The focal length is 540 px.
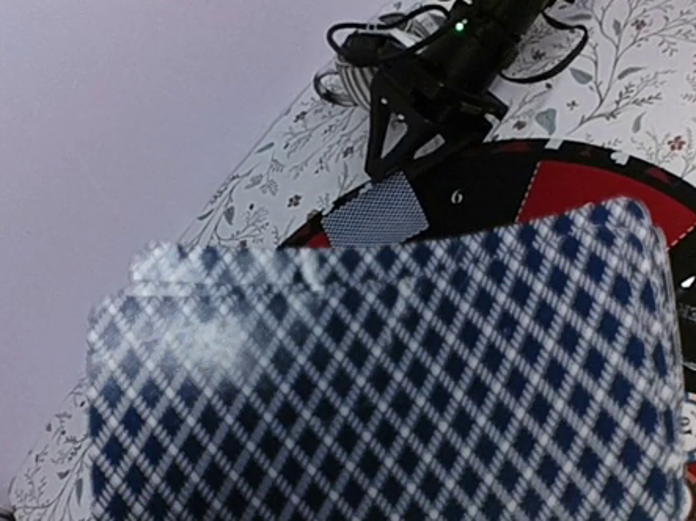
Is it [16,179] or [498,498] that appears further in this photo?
[16,179]

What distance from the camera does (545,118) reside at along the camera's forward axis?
0.42 m

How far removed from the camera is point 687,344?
0.26 metres

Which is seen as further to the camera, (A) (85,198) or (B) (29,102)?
(A) (85,198)

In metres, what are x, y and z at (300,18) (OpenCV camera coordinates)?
(-0.061, -0.308, 0.632)

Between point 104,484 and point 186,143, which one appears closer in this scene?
point 104,484

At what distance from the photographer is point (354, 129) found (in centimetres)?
55.5

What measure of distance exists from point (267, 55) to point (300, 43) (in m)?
0.05

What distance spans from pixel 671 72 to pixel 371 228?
29.1 centimetres

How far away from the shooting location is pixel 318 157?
0.56 meters

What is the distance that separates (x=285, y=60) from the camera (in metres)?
0.64

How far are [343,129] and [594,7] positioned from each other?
0.30m

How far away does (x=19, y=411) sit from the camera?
1.787ft

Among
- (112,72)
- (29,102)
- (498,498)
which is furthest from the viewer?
(112,72)

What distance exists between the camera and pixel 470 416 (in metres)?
0.05

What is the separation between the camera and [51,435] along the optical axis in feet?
1.81

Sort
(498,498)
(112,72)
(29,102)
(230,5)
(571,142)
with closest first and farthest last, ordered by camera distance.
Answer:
(498,498) → (571,142) → (29,102) → (112,72) → (230,5)

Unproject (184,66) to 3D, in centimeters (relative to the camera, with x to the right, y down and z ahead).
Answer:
(-18.5, -21.9, 56.1)

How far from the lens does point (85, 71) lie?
0.49 metres

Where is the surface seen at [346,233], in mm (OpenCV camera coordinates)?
(-1, -24, 463)

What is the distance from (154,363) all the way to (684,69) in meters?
0.46

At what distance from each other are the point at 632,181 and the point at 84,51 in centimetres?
52.3
